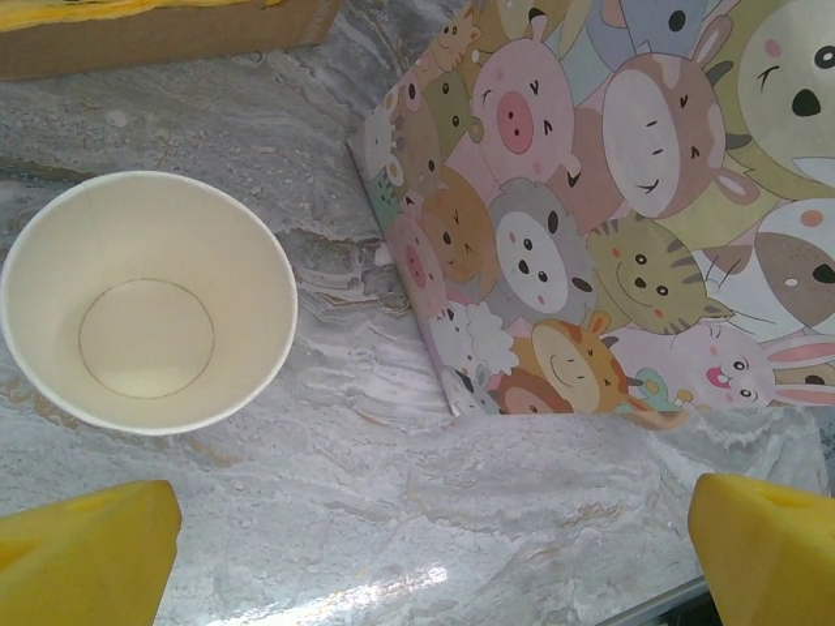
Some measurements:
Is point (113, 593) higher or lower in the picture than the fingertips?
Point (113, 593) is lower in the picture.

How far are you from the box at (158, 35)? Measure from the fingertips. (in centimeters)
Looks like 29.5 centimeters.

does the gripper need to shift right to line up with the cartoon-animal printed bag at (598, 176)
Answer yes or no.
Yes.

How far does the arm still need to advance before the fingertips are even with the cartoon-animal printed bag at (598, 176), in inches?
The cartoon-animal printed bag at (598, 176) is 5.0 inches ahead.

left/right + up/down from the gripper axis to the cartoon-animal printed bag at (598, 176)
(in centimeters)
The in-plane displacement from the gripper axis to the cartoon-animal printed bag at (598, 176) amounts to 6.2 centimeters to the right and 3.6 centimeters up.

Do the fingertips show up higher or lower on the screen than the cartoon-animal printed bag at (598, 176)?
The fingertips are lower in the picture.

